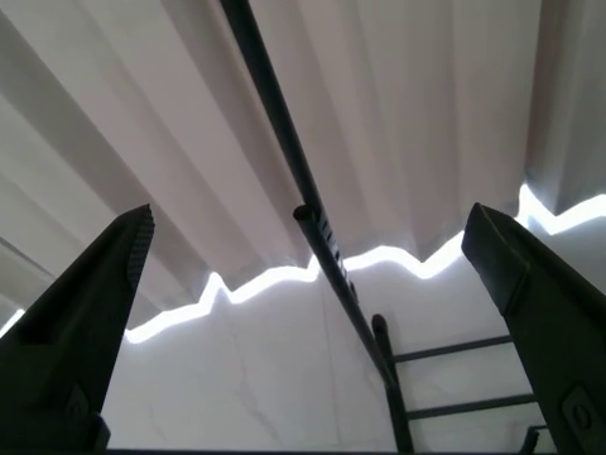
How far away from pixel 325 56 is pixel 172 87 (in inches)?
11.60

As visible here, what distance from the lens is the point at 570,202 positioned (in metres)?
1.091

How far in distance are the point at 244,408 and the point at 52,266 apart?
2.191 feet

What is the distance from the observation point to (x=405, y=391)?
101.5cm

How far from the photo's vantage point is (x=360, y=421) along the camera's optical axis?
0.999 m

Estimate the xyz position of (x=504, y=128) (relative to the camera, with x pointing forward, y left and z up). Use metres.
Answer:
(0.917, -0.435, 0.215)

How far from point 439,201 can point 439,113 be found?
10.18 inches

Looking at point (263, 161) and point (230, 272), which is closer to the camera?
point (263, 161)

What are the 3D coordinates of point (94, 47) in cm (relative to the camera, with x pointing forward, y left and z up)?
(69.5, 36.7, 31.6)

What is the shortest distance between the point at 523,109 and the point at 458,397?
0.656 meters

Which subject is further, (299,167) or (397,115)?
(397,115)

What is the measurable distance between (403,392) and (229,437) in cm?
46.2

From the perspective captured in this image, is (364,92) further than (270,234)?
No

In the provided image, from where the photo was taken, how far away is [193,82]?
77.3cm

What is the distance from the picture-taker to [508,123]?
907 mm

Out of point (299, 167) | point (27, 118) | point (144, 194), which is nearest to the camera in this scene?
point (299, 167)

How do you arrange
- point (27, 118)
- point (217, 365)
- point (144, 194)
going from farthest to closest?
point (217, 365) → point (144, 194) → point (27, 118)

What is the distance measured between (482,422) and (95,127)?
41.35 inches

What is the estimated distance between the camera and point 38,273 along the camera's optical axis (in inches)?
48.00

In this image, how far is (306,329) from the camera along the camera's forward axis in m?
1.170

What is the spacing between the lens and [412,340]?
1.079 metres

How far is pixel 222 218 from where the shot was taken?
3.471ft

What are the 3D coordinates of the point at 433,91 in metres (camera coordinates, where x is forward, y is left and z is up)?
(0.833, -0.258, 0.269)
